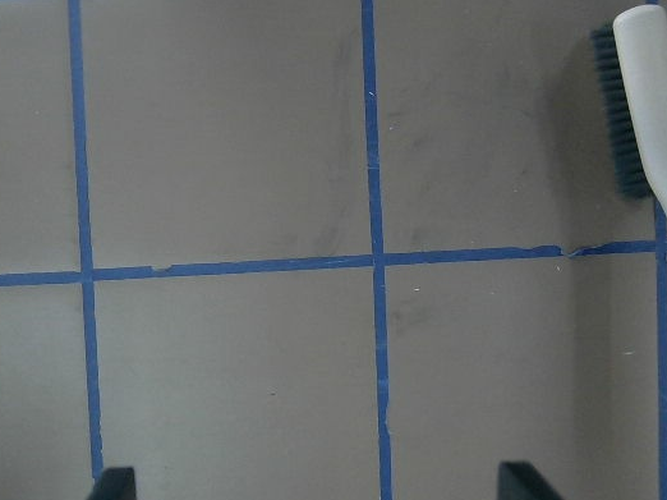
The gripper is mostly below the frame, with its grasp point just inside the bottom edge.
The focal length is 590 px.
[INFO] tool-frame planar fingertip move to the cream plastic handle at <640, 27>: 10.3 in right, 8.1 in up
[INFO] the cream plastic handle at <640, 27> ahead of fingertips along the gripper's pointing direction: 11.6 in
